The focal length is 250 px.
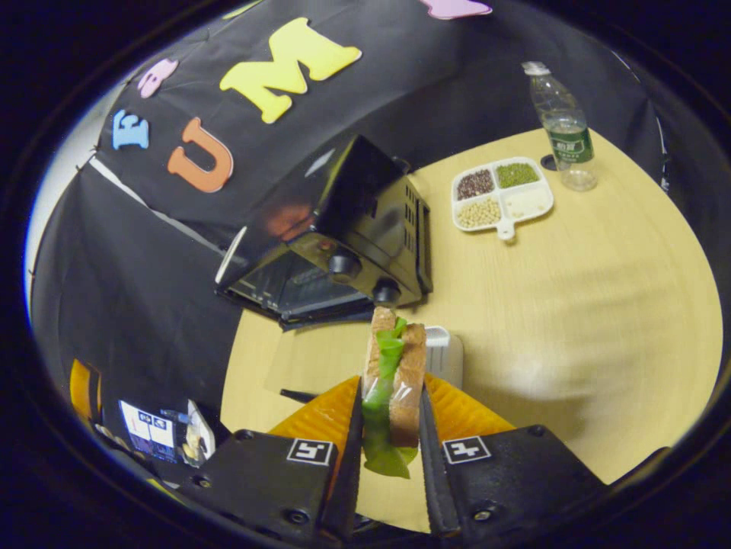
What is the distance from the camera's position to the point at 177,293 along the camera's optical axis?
807 millimetres

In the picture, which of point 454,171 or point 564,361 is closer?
point 564,361

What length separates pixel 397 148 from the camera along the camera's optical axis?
55.0 cm

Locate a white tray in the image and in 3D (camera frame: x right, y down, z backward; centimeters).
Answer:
(444, 352), at (7.9, 9.0, -23.0)

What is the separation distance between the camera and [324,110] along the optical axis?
48.9cm

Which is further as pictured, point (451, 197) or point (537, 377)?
point (451, 197)

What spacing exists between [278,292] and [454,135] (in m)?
0.583

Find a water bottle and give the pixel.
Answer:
(564, 126)

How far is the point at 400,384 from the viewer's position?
0.112m

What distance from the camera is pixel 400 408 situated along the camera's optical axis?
103 millimetres

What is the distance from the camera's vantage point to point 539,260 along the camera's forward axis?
244mm

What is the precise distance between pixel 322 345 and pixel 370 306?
0.150 meters

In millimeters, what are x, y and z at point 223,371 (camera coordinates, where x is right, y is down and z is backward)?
(-751, 562, -1040)

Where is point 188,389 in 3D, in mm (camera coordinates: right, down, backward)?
(-890, 625, -851)

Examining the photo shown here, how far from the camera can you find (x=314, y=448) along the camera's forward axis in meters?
0.061

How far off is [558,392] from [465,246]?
254mm

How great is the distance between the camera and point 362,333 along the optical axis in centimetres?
38.7

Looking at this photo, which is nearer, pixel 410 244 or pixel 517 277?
pixel 517 277

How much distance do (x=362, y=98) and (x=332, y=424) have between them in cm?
65.3

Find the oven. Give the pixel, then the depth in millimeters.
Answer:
[347, 229], 239 millimeters
